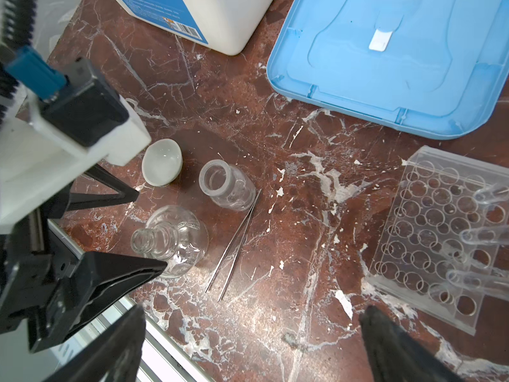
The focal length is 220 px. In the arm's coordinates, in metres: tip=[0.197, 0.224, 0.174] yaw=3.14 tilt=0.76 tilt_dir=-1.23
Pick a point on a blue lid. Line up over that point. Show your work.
Blue lid: pixel (426, 87)
Spot straight below the gripper: (292, 271)
Error right in the picture ≈ 0.159 m
Error up in the picture ≈ 0.186 m
Picture right, in the arm's axes = (cos(yaw), sin(yaw)) = (cos(3.14), sin(3.14)) = (-1.000, 0.002)
Picture up, in the arm's axes = (-sin(yaw), cos(yaw)) = (-0.002, -1.000)
Move = error right * picture right + error up * picture up = 0.159 * (-1.000, 0.002) + 0.186 * (-0.002, -1.000) = (-0.159, -0.186) m
Target = tip + move = (0.197, 0.224) + (-0.159, -0.186) = (0.038, 0.038) m
Length of the move = sqrt((-0.159)^2 + (-0.186)^2) = 0.245 m
Lined up before moving (within 0.02 m)? 0.245 >= 0.02, so no
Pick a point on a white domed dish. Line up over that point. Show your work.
White domed dish: pixel (161, 163)
Spot straight below the gripper: (292, 271)
Error right in the picture ≈ -0.178 m
Error up in the picture ≈ 0.138 m
Picture right, in the arm's axes = (cos(yaw), sin(yaw)) = (cos(3.14), sin(3.14)) = (-1.000, 0.002)
Picture up, in the arm's axes = (-sin(yaw), cos(yaw)) = (-0.002, -1.000)
Move = error right * picture right + error up * picture up = -0.178 * (-1.000, 0.002) + 0.138 * (-0.002, -1.000) = (0.178, -0.138) m
Target = tip + move = (0.197, 0.224) + (0.178, -0.138) = (0.375, 0.086) m
Length of the move = sqrt(0.178^2 + (-0.138)^2) = 0.225 m
Lined up before moving (within 0.02 m)? 0.225 >= 0.02, so no
